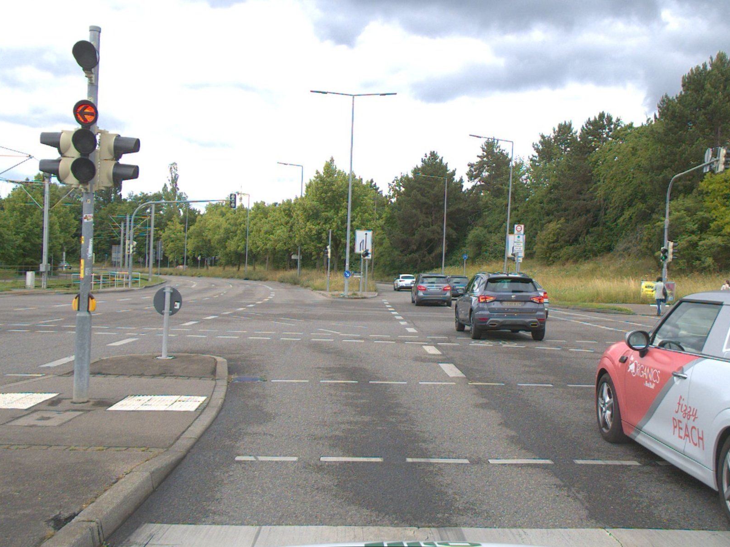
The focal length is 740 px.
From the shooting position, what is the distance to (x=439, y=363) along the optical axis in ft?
40.2

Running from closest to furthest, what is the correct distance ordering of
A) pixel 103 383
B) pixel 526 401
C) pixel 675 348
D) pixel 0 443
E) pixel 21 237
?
pixel 675 348 < pixel 0 443 < pixel 526 401 < pixel 103 383 < pixel 21 237

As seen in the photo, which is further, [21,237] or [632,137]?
[21,237]

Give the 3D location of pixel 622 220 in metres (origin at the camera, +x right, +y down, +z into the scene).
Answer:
(21.43, -4.21, 60.81)

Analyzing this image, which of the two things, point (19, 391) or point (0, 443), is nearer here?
point (0, 443)

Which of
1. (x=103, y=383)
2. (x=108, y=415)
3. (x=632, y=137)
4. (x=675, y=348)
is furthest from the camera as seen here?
(x=632, y=137)

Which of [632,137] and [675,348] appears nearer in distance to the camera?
[675,348]

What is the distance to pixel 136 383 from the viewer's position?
9.49 metres

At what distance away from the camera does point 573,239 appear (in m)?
71.6

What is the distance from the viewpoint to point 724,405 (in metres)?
4.62

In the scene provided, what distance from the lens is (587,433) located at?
7.06 m

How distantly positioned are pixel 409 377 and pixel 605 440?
13.4ft

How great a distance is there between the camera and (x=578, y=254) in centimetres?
6870

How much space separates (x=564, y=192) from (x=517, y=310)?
5742 cm

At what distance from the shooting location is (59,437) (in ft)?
21.4

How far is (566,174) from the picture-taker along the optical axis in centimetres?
7181

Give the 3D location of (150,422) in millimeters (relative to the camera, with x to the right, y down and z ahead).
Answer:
(-2046, 1353, 7089)

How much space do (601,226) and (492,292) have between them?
186 ft

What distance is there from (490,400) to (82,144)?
530 centimetres

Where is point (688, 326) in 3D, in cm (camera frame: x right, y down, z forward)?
(249, 39, 561)

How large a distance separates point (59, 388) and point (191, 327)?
10.1 m

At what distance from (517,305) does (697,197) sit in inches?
1534

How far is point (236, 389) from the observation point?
9.29 meters
